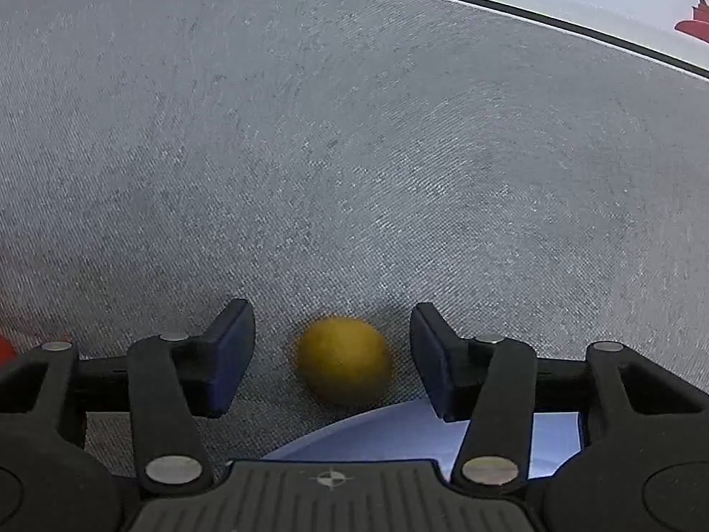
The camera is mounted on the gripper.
the yellow-brown round fruit at <344, 357> real width (metres) = 0.029
the yellow-brown round fruit at <344, 357> depth estimate (metres) = 0.148
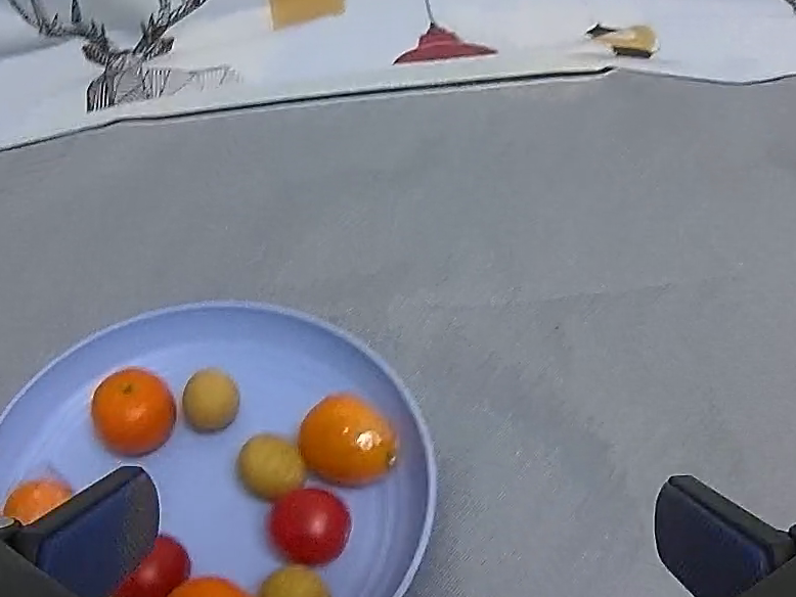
the smooth round red fruit at <310, 523> real width (metres) = 0.032
the whole plate depth estimate (metres) = 0.357
